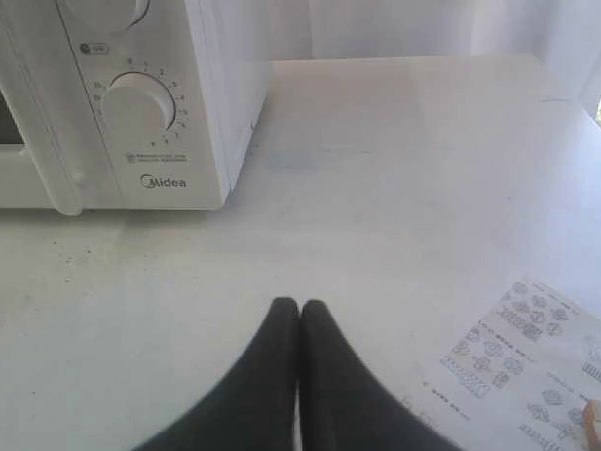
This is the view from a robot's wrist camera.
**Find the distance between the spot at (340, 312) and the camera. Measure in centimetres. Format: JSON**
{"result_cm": 33.2}

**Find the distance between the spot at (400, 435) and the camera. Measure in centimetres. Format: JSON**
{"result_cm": 6.5}

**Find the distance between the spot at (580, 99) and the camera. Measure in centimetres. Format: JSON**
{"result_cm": 71.0}

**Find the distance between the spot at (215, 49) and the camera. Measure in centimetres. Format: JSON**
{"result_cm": 34.9}

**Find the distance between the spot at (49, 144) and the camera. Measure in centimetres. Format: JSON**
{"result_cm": 32.5}

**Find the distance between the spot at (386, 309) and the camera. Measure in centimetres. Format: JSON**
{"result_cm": 33.3}

